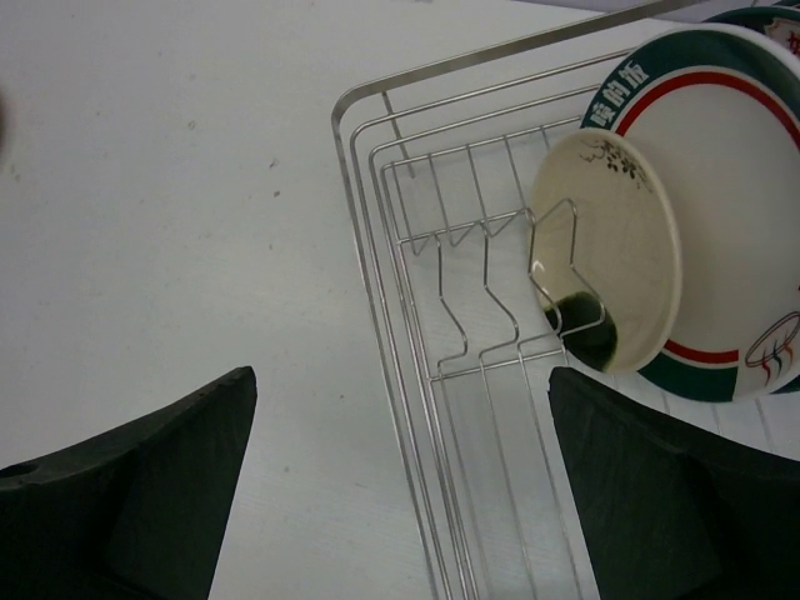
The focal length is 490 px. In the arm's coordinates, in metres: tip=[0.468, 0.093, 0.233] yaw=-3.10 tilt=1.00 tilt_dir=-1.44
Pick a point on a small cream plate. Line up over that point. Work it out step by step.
Small cream plate: at (611, 269)
Going straight down, the gripper lands at: (444, 380)
Offset right in the image ≈ 0.108 m
Offset up in the image ≈ 0.066 m
Image right, in the arm's axes = (cos(yaw), sin(yaw)) = (cos(-3.10), sin(-3.10)) = (-0.999, -0.042)
Image up, in the arm's axes = (-sin(yaw), cos(yaw)) = (0.042, -0.999)
Move = offset right × image right + offset up × image up = 0.108 × (-0.999, -0.042) + 0.066 × (0.042, -0.999) = (-0.105, -0.070) m
Goal = tip + move = (0.468, 0.093) + (-0.105, -0.070) = (0.363, 0.023) m
Distance to move = √((-0.105)² + (-0.070)²) = 0.126 m
Lined up already (within 0.02 m)? 0.126 ≥ 0.02, so no
